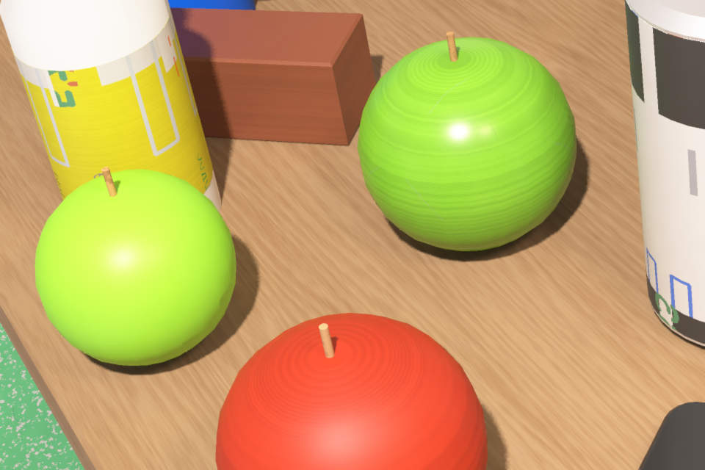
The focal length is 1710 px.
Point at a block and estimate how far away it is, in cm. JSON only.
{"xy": [277, 73], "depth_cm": 64.3}
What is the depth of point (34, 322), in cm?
60.3
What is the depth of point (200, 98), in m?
0.664
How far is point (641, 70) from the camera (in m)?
0.487
